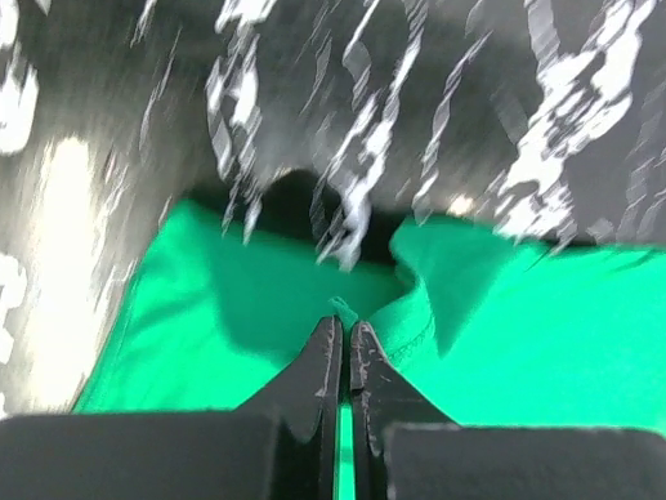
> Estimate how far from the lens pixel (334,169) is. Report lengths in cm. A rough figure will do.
25 cm
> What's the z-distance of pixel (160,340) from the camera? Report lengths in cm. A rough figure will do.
25 cm
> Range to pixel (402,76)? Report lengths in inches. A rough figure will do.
9 in
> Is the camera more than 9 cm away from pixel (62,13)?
Yes
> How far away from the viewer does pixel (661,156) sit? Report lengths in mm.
294 mm
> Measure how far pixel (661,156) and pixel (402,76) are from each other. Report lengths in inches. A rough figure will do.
7 in
